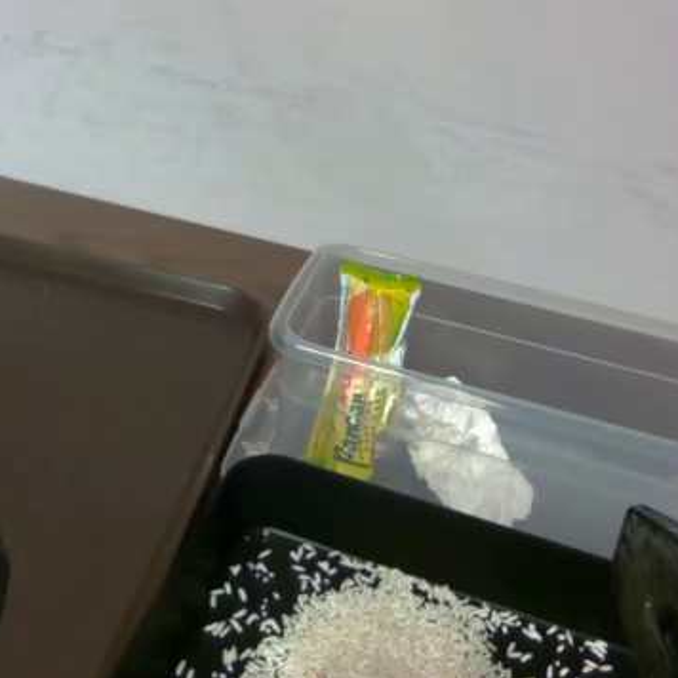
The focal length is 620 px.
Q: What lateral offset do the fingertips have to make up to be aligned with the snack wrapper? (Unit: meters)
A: 0.046 metres to the right
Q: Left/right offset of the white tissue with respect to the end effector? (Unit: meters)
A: 0.090 metres to the right
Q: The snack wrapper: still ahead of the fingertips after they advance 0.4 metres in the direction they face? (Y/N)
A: N
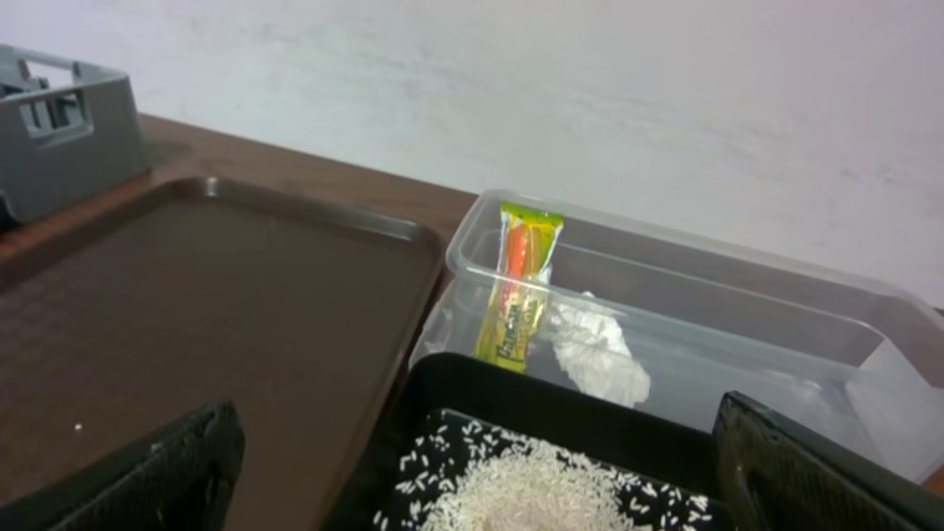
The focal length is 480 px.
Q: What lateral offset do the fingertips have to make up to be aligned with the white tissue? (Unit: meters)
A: 0.090 metres to the right
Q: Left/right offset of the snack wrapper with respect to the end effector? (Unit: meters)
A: 0.046 metres to the right
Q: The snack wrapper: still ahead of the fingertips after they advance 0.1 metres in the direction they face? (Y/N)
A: Y
